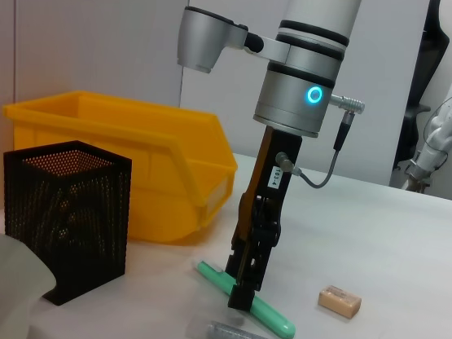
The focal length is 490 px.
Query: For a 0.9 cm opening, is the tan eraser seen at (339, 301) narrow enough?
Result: No.
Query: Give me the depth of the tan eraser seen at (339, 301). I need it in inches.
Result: 17.1 in.
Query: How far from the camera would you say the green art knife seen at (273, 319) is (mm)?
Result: 402 mm.
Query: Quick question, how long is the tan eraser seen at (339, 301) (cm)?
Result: 3.6 cm.
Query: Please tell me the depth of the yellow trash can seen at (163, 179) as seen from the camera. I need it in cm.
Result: 48.9 cm.
